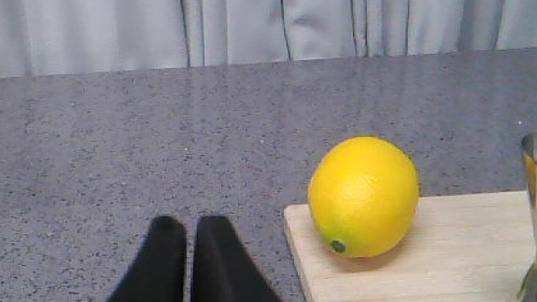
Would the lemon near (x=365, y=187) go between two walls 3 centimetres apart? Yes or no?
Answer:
no
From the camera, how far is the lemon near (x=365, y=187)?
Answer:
38.1 centimetres
